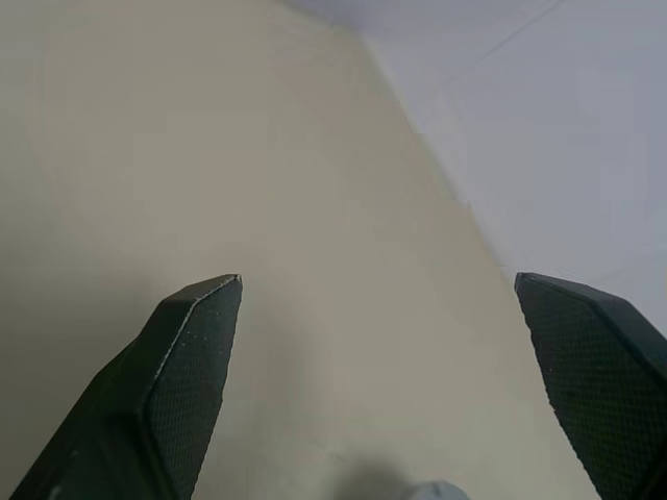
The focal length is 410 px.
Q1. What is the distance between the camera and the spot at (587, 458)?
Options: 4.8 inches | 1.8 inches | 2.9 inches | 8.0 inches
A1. 2.9 inches

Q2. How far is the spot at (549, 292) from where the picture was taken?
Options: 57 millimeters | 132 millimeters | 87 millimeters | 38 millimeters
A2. 87 millimeters

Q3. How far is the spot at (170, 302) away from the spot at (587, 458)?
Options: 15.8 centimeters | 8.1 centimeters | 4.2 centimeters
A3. 8.1 centimeters

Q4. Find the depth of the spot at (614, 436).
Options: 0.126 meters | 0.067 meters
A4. 0.067 meters

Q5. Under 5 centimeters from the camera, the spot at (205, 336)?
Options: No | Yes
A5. No

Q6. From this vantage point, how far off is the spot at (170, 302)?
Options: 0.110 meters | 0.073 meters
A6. 0.073 meters

